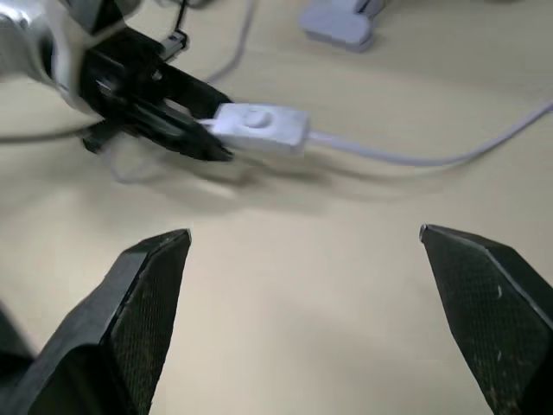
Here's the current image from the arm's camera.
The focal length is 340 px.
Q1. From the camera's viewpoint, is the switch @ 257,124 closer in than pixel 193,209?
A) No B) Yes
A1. B

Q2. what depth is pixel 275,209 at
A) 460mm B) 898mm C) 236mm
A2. C

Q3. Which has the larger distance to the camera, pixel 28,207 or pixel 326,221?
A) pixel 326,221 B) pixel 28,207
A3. B

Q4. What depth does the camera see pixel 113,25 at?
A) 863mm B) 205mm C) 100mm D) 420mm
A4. B

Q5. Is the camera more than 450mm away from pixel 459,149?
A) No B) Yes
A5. A

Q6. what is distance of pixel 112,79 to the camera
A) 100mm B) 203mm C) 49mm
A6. B

